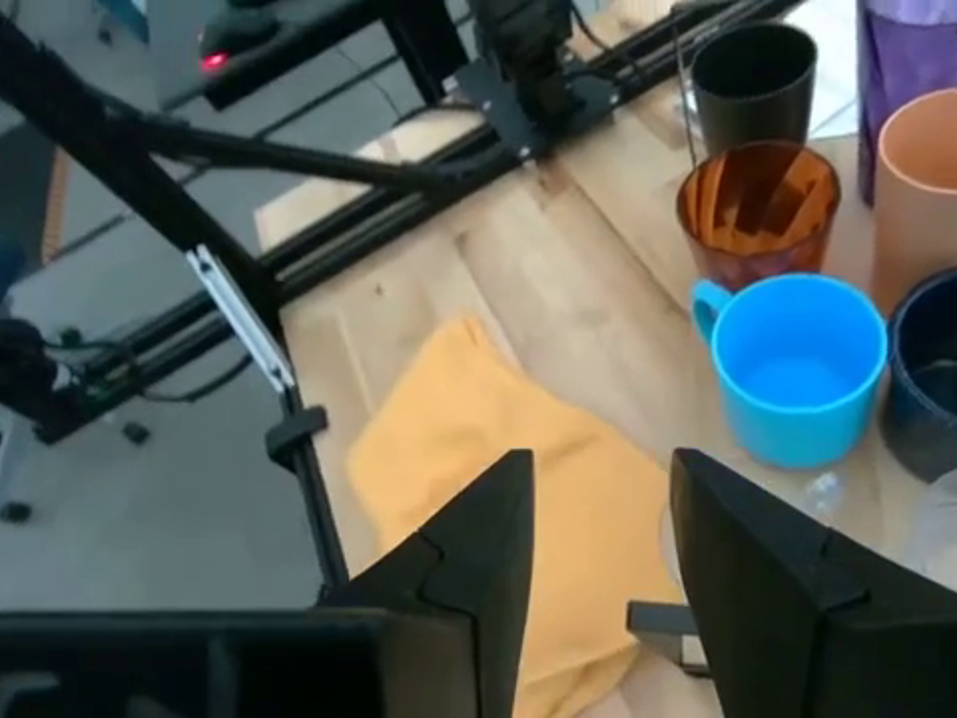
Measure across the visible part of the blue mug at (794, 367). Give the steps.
Actual span ≈ 11.4 cm
Opposite edges: (785, 273), (805, 467)
Span in the image = √((805 − 785)² + (467 − 273)²) = 195 px
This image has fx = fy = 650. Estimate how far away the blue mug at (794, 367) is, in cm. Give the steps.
Depth = focal length × actual span / span in the image = 650 × 11.4 / 195 = 38.0 cm
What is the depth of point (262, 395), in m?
1.845
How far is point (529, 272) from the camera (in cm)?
60.9
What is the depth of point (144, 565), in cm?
165.5
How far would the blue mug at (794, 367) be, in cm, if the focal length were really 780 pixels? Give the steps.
Depth = focal length × actual span / span in the image = 780 × 11.4 / 195 = 45.6 cm
